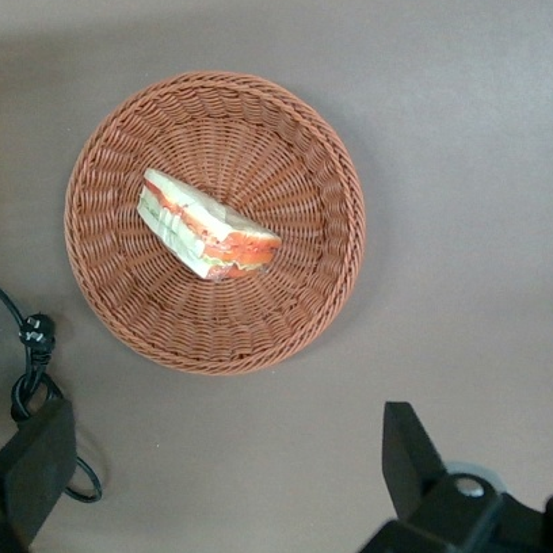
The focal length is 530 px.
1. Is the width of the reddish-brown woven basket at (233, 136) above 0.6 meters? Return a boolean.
False
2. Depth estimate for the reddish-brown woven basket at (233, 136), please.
536 millimeters
